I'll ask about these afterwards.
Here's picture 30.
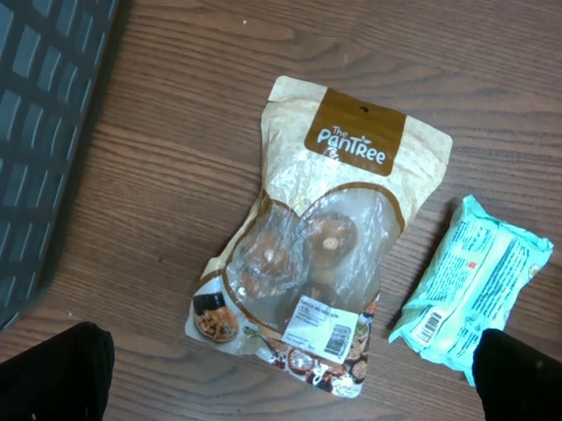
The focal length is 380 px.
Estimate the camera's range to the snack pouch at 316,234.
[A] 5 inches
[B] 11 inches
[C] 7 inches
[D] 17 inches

B

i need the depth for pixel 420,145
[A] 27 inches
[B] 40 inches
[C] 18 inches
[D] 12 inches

D

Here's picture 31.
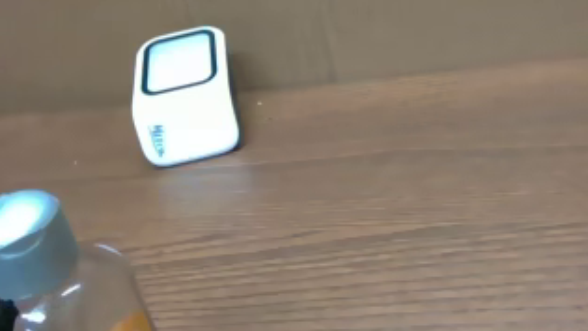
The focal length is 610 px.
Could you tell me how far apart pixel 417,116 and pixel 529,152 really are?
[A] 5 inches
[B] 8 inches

A

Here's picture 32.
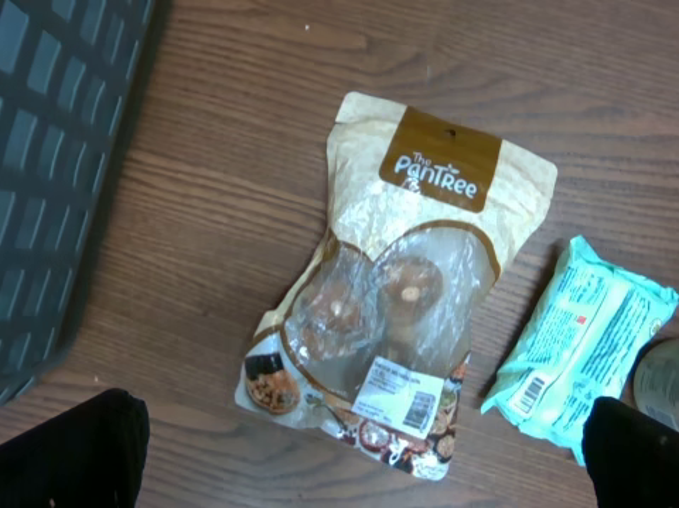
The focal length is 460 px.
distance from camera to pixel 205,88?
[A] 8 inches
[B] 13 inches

B

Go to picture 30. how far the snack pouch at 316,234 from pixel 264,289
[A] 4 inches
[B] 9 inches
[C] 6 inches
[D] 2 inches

D

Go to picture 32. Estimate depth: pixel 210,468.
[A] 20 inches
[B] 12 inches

B

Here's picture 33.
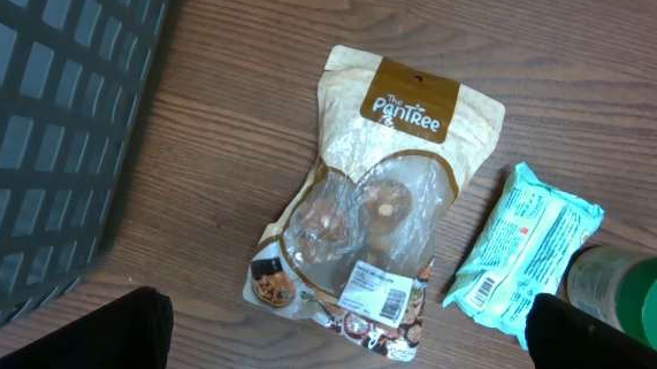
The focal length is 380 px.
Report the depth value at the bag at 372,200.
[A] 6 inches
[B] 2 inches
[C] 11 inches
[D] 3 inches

C

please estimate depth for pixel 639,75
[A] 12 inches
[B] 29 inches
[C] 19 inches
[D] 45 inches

A

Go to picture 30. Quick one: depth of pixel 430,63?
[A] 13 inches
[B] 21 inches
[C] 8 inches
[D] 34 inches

A

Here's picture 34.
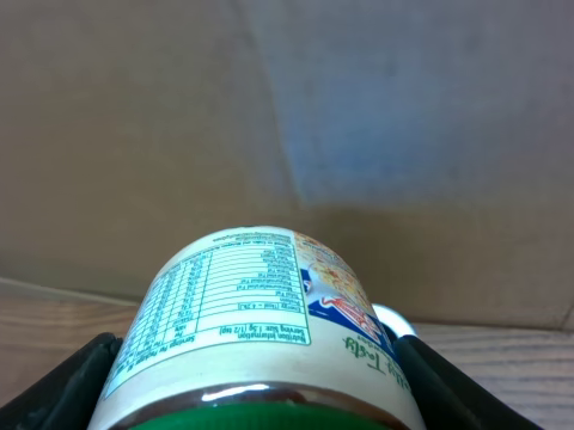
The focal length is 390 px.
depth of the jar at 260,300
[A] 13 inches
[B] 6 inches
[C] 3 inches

C

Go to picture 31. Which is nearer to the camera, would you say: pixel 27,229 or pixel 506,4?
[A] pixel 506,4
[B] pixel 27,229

B

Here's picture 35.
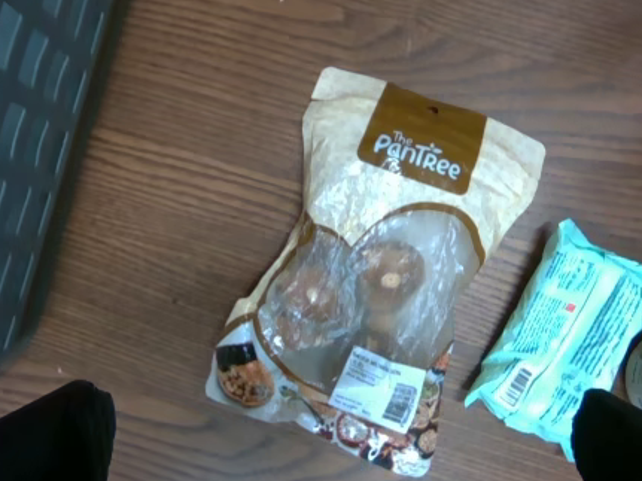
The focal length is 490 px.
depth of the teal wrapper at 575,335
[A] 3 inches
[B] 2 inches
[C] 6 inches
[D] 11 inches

D

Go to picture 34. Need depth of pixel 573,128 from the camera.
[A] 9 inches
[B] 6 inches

B

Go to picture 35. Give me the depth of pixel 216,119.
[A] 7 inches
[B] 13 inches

B

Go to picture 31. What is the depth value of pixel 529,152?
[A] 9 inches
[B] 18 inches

B

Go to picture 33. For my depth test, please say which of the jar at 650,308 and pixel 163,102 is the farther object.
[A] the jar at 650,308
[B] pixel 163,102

B

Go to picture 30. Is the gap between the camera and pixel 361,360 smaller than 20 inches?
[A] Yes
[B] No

A

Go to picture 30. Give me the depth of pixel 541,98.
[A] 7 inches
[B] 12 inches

B

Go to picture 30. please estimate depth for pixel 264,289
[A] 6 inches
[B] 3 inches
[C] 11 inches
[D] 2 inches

C

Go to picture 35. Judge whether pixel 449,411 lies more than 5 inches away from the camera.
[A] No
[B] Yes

B

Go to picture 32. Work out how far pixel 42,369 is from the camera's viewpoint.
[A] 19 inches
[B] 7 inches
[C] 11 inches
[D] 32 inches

C

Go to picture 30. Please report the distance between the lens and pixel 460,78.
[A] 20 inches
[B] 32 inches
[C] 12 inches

C

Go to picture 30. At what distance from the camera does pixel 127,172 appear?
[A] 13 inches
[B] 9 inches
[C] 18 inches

A

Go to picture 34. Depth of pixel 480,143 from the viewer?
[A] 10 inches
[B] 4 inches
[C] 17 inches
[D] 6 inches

D

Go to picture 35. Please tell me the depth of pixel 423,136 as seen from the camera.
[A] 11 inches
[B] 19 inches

A

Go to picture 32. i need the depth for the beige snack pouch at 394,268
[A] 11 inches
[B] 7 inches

A

